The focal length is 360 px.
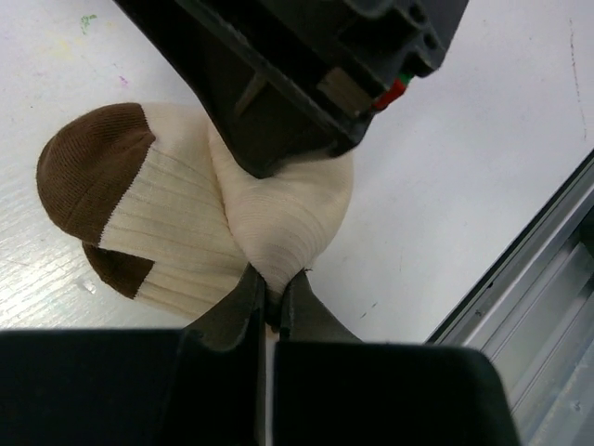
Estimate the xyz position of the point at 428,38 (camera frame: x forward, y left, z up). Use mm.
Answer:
(63, -23, 33)

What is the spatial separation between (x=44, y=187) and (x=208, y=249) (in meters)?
0.062

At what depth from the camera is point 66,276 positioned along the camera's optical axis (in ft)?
0.451

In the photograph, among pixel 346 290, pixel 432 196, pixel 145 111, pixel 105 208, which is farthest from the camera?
pixel 432 196

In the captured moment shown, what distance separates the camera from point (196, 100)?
0.166 m

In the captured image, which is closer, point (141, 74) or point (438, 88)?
point (141, 74)

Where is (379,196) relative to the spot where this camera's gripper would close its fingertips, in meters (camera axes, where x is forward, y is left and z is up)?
(0.043, -0.050, 0.033)

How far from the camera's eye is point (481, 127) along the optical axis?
0.743 ft

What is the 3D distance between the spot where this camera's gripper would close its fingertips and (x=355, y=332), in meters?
0.054

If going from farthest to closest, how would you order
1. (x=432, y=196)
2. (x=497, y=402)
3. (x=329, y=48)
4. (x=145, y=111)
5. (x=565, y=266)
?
1. (x=565, y=266)
2. (x=432, y=196)
3. (x=145, y=111)
4. (x=329, y=48)
5. (x=497, y=402)

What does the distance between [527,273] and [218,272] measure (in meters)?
0.186

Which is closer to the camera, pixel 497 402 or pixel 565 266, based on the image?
pixel 497 402

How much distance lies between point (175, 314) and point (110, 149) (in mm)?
69

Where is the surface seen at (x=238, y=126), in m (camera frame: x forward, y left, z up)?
(0.118, 0.019, 0.032)

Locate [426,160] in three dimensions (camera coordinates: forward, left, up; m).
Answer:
(0.207, -0.075, 0.037)

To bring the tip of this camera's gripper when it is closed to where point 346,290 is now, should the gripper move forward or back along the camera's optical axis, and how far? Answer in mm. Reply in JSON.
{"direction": "forward", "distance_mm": 27}

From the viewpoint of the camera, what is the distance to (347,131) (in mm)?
74

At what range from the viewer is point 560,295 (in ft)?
0.733

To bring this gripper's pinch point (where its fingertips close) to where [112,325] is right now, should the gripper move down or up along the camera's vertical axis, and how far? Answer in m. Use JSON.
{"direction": "down", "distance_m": 0.021}

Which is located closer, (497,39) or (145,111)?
(145,111)

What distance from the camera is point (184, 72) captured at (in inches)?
4.06

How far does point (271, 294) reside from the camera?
105 millimetres

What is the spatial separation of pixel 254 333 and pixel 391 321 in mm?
122

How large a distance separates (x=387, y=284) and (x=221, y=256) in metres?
0.088

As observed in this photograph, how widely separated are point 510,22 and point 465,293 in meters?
0.196

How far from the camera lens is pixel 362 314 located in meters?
0.177

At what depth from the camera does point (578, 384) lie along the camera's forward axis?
21.2 cm
